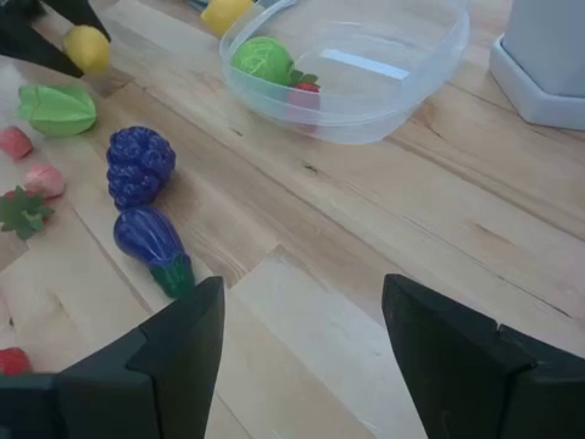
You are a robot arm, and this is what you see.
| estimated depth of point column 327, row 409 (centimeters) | 20.0 |
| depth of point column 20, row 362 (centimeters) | 22.4 |
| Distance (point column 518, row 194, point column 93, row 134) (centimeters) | 35.0 |
